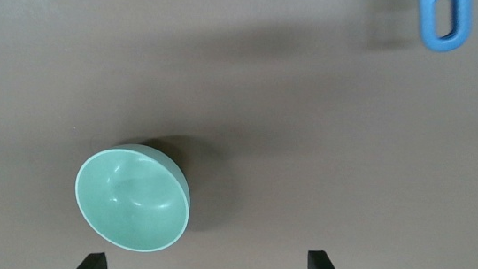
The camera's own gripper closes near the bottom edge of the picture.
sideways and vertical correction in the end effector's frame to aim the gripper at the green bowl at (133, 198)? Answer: left: 11.1 centimetres, down: 5.5 centimetres
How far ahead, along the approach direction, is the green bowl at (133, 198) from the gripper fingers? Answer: 26.8 centimetres
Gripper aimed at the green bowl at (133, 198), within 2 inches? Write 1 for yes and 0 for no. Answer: 0
